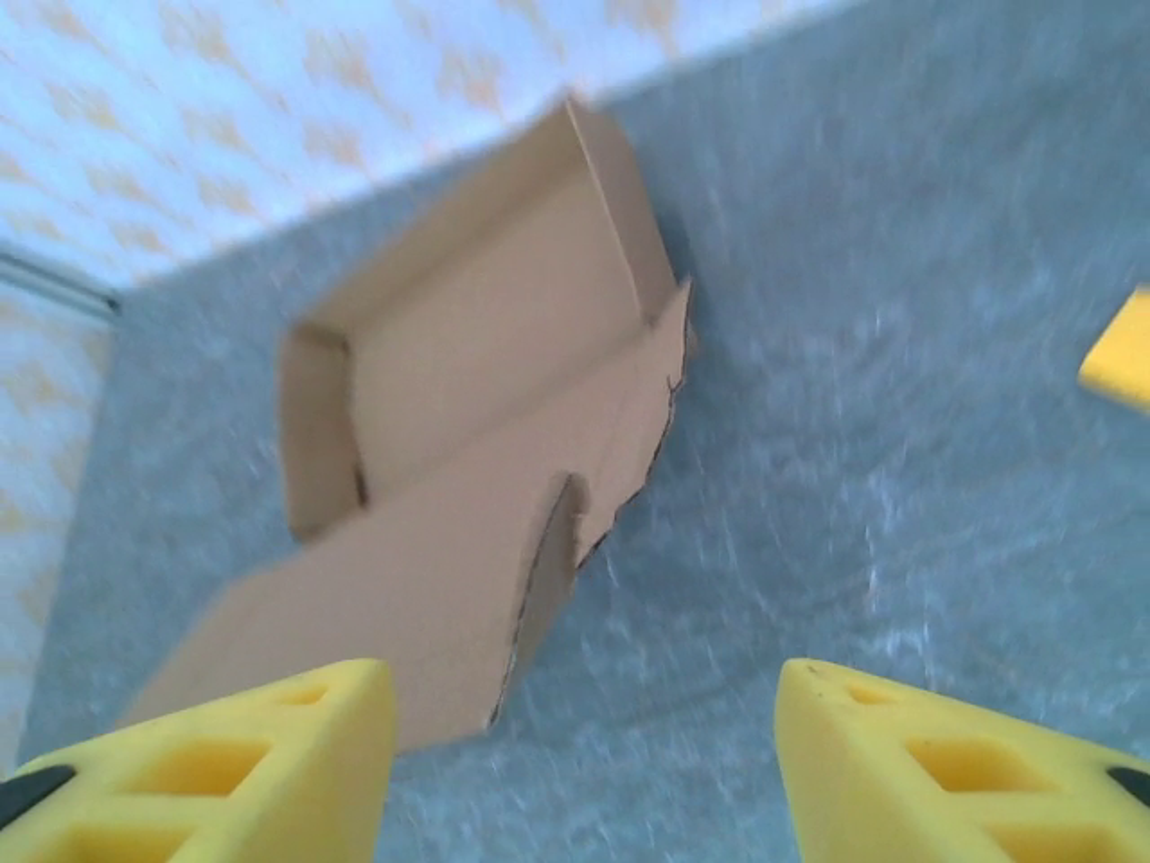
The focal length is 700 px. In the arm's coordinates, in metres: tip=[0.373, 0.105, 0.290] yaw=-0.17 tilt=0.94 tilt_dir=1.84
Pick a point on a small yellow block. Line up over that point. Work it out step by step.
Small yellow block: pixel (1116, 367)
Where the gripper would land: (886, 692)
Error right in the picture ≈ 0.111 m
Error up in the picture ≈ 0.126 m
Picture right, in the arm's axes = (cos(yaw), sin(yaw)) = (cos(-0.17), sin(-0.17)) = (0.986, -0.169)
Picture up, in the arm's axes = (-sin(yaw), cos(yaw)) = (0.169, 0.986)
Move = error right × picture right + error up × picture up = 0.111 × (0.986, -0.169) + 0.126 × (0.169, 0.986) = (0.131, 0.105) m
Target = tip + move = (0.373, 0.105) + (0.131, 0.105) = (0.504, 0.210) m
Length of the move = √(0.131² + 0.105²) = 0.168 m
Lined up before the move (within 0.02 m)? 0.168 ≥ 0.02, so no
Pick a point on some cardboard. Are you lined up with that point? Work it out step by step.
Cardboard: pixel (477, 391)
Where the gripper would land: (886, 692)
Error right in the picture ≈ -0.223 m
Error up in the picture ≈ 0.187 m
Picture right, in the arm's axes = (cos(yaw), sin(yaw)) = (cos(-0.17), sin(-0.17)) = (0.986, -0.169)
Picture up, in the arm's axes = (-sin(yaw), cos(yaw)) = (0.169, 0.986)
Move = error right × picture right + error up × picture up = -0.223 × (0.986, -0.169) + 0.187 × (0.169, 0.986) = (-0.188, 0.222) m
Target = tip + move = (0.373, 0.105) + (-0.188, 0.222) = (0.185, 0.327) m
Length of the move = √((-0.188)² + 0.222²) = 0.291 m
Lined up (within 0.02 m)? 0.291 ≥ 0.02, so no
